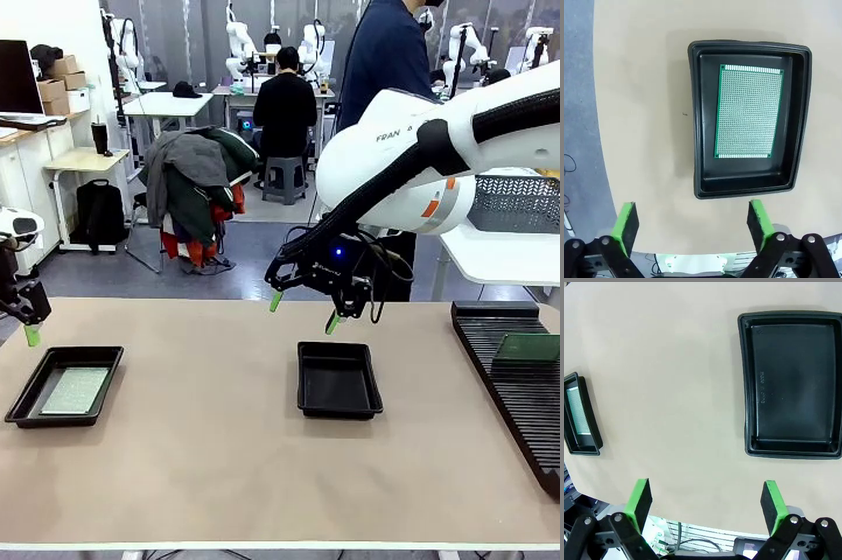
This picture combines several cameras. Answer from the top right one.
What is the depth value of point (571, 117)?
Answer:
109.5 centimetres.
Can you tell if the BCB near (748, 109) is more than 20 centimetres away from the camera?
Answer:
Yes.
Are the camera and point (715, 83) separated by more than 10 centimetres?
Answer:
Yes.
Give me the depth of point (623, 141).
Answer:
25.8 centimetres.
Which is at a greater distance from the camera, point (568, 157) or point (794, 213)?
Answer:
Point (568, 157).
